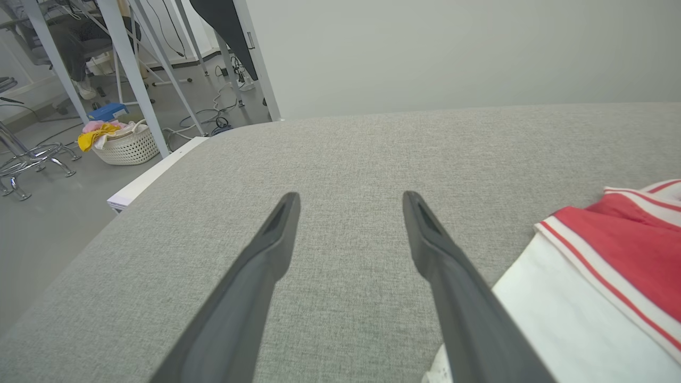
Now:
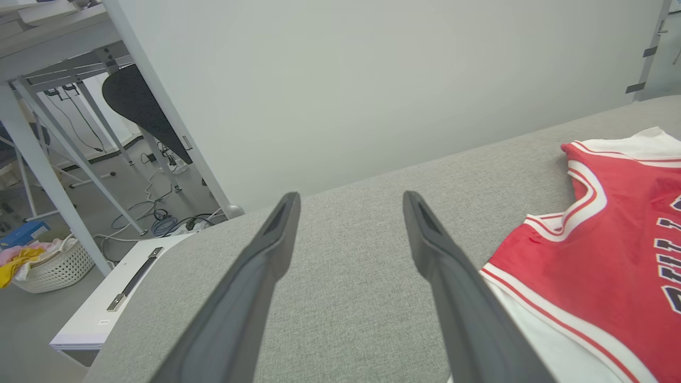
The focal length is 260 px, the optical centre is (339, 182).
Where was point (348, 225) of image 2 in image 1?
[393, 142]
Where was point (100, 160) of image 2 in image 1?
[181, 67]
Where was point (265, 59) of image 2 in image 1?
out of view
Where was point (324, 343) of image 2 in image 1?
[330, 242]
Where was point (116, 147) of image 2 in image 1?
[196, 56]
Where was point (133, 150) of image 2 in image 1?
[210, 63]
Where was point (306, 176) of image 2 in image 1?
[362, 105]
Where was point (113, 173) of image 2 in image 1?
[189, 80]
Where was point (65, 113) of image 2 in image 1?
[156, 14]
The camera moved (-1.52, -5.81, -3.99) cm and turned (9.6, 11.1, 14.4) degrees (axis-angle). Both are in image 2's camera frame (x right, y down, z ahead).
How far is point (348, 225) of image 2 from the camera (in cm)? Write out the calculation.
Match in image 1: (393, 142)
Lens distortion: small
With the camera's turn undone = (393, 142) rotated by (-9.6, -11.1, -14.4) degrees = (336, 180)
Shift in y = 180 − 225 = -45 px
Pixels from centre = 180 − 182 = -2 px
Depth = (focal length × move down − pixels from centre × move ahead) ÷ shift = (260 × (-5.81) − (-2) × (-3.99)) ÷ (-45) = (-1510.6 − 7.98) ÷ (-45) = -1518.58 ÷ (-45) = 33.7 cm
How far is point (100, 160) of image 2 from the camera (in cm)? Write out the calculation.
Match in image 1: (181, 67)
Lens distortion: too large to triangulate
Depth ≈ 232.0 cm
